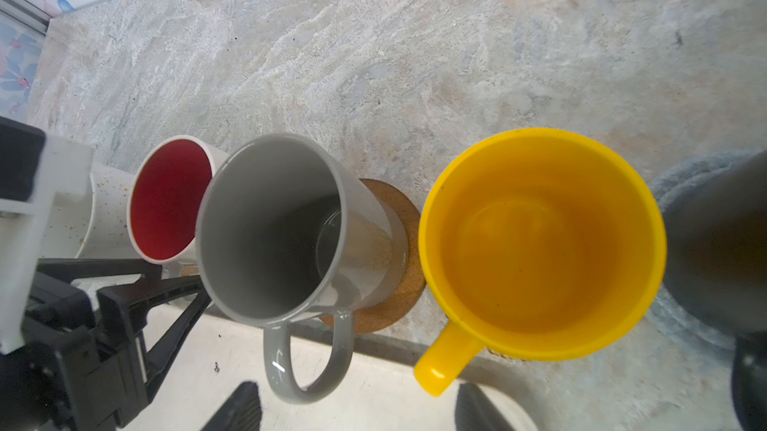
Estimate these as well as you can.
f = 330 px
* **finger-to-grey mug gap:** 15 cm
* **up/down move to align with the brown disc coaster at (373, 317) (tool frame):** 8 cm down
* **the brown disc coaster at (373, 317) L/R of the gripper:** right
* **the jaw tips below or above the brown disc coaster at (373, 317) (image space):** below
